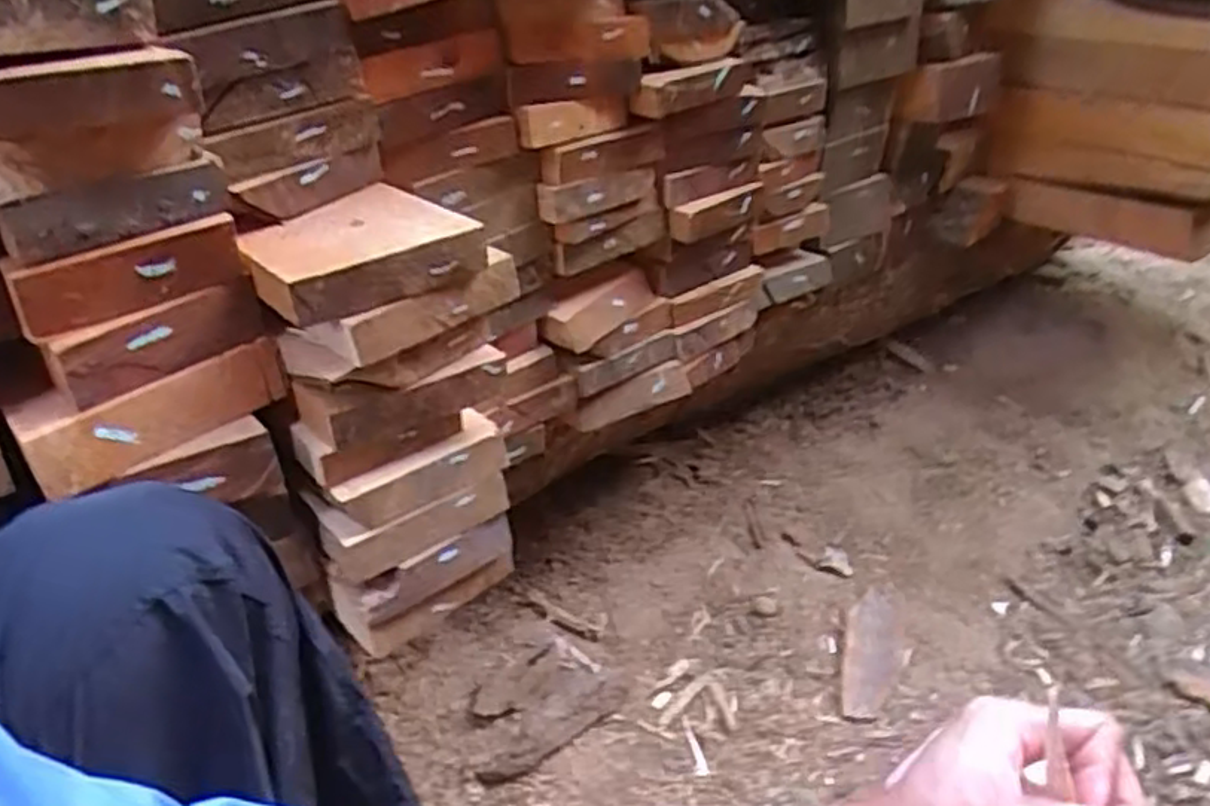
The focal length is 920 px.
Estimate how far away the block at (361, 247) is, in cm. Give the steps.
Edges: (256, 289), (479, 222)
Real span ≈ 14.6 cm
Span in pixels = √((479 - 256)² + (289 - 222)²) = 233 px
Distance = focal length · real span / span in pixels = 920 · 14.6 / 233 = 57.6 cm
